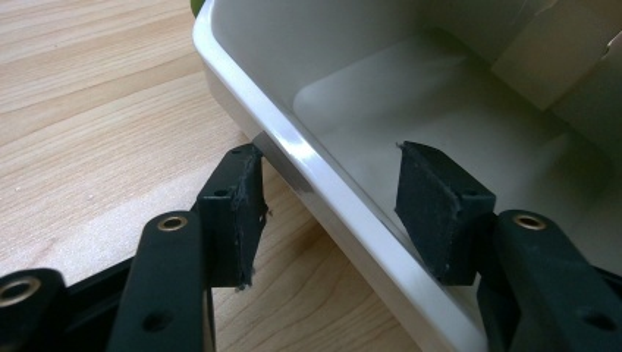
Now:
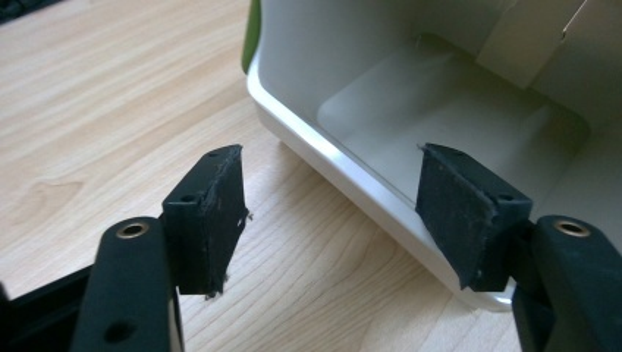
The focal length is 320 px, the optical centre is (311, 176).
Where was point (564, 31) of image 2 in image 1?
[608, 45]
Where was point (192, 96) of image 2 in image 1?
[146, 55]
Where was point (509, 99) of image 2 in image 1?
[525, 118]
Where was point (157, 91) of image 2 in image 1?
[101, 42]
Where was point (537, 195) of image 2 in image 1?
hidden
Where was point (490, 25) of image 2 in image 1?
[516, 29]
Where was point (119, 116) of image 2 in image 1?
[42, 64]
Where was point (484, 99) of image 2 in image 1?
[498, 114]
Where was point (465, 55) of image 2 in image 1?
[480, 61]
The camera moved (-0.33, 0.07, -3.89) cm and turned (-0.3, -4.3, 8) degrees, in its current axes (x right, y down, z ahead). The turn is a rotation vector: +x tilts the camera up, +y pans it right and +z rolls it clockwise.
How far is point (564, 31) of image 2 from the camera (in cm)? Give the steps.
In image 1: (608, 45)
Lens distortion: small
With the camera's turn undone = (608, 45) rotated by (0.3, 4.3, -8) degrees = (633, -12)
Parallax in x = 633 - 564 = 69 px
Pixels from centre = 633 - 311 = 322 px
Depth = (focal length · move right - pixels from centre · move ahead) / parallax = (320 · (-0.33) - 322 · (-3.89)) / 69 = (-105.6 - (-1252.58)) / 69 = 1146.98 / 69 = 16.6 cm
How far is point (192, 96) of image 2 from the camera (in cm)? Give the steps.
In image 1: (146, 55)
Lens distortion: small
With the camera's turn undone = (146, 55) rotated by (0.3, 4.3, -8) degrees = (160, 79)
Parallax in x = 160 - 192 = -32 px
Pixels from centre = 160 - 311 = -151 px
Depth = (focal length · move right - pixels from centre · move ahead) / parallax = (320 · (-0.33) - (-151) · (-3.89)) / (-32) = (-105.6 - 587.39) / (-32) = -692.99 / (-32) = 21.7 cm
